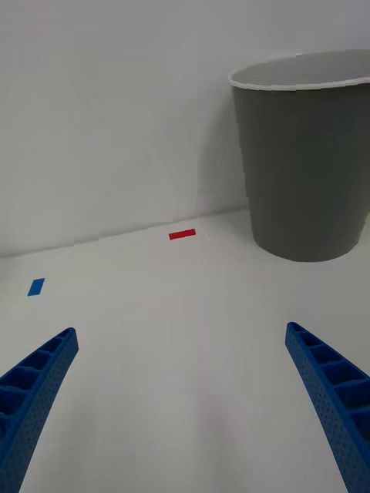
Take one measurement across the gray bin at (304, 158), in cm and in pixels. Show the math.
Real size ≈ 28.9 cm
Edge pixels: (298, 55), (315, 261)
Size in the image = √((315 − 298)² + (261 − 55)²) = 207 px
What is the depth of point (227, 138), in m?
0.479
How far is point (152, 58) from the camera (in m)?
0.401
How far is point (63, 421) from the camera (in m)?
0.291
